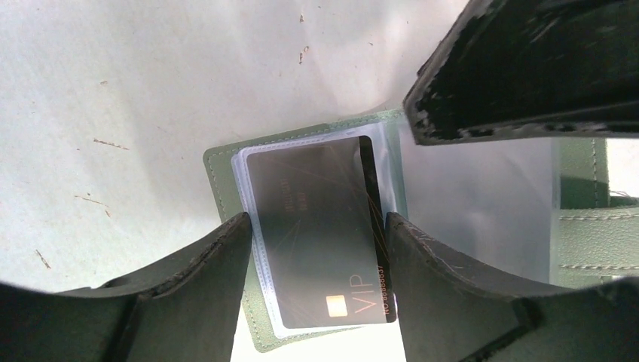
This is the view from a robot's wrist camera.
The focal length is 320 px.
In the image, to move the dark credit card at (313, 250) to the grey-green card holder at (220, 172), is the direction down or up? up
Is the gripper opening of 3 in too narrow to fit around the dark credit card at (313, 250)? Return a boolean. False
